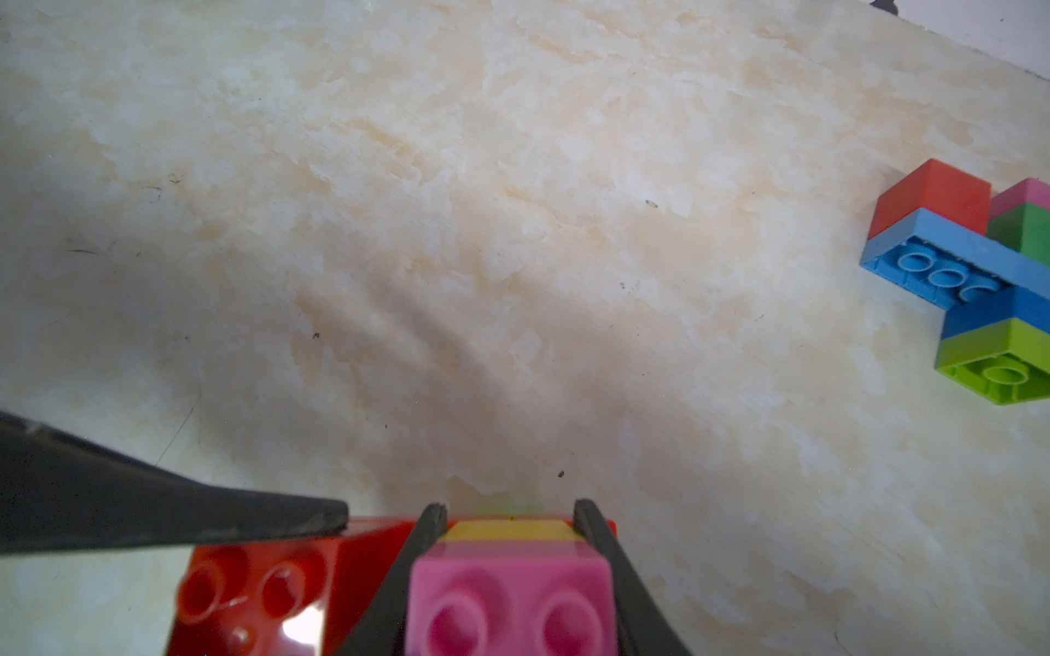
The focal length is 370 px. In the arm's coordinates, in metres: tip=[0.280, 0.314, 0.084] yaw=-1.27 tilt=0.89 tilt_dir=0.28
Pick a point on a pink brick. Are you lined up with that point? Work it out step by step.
Pink brick: at (512, 602)
Going straight down, the gripper lands at: (513, 525)
Gap right in the image ≈ -0.001 m
Gap up in the image ≈ -0.007 m
Image right, in the arm's axes = (cos(yaw), sin(yaw)) = (cos(-1.27), sin(-1.27)) = (0.296, -0.955)
Image up, in the arm's axes = (-sin(yaw), cos(yaw)) = (0.955, 0.296)
Move = gap right * image right + gap up * image up = -0.001 * (0.296, -0.955) + (-0.007) * (0.955, 0.296) = (-0.007, -0.001) m
Target = tip + move = (0.280, 0.314) + (-0.007, -0.001) = (0.273, 0.313) m
Length of the move = sqrt((-0.007)^2 + (-0.001)^2) = 0.007 m
Lined up (within 0.02 m)? 0.007 < 0.02, so yes
